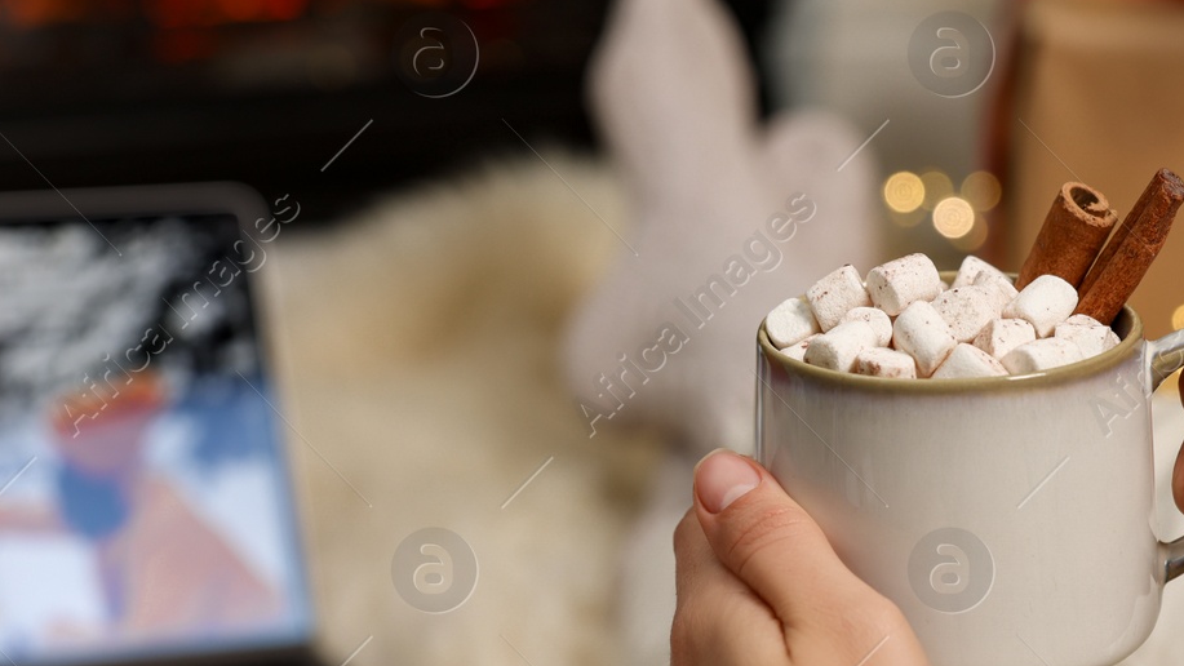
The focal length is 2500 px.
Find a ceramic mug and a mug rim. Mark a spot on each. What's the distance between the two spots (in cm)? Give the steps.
Ceramic mug: at (993, 502), depth ≈ 57.7 cm
Mug rim: at (972, 382), depth ≈ 56.6 cm
Gap in the image plane ≈ 2.9 cm
Depth gap = 57.7 - 56.6 = 1.1 cm
Straight-line distance = sqrt(gap in the image plane^2 + depth gap^2) = sqrt(2.9^2 + 1.1^2) = 3.1 cm
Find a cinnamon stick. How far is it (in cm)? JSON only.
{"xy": [1132, 248], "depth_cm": 60.7}
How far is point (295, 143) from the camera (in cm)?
183.7
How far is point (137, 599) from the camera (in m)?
1.038
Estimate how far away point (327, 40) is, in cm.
187.8
